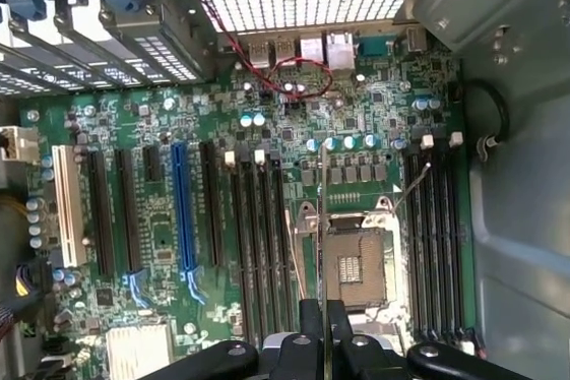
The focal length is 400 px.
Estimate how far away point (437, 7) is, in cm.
21.1
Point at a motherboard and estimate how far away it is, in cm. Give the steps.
Pixel: (173, 206)
Edge pixels: (32, 238), (467, 184)
Span in pixels = √((467 - 32)² + (238 - 184)²) = 438 px
True span ≈ 32.0 cm
Depth = focal length · true span / span in pixels = 400 · 32.0 / 438 = 29.2 cm
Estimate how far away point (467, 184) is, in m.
0.29
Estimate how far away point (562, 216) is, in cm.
19.1
